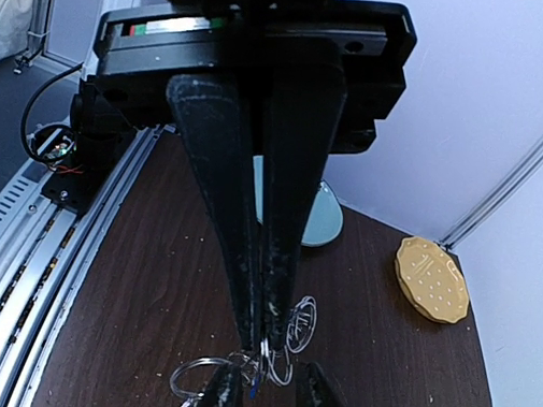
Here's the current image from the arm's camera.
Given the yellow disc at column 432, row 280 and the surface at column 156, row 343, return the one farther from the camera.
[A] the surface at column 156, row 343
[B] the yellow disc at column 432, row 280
[B] the yellow disc at column 432, row 280
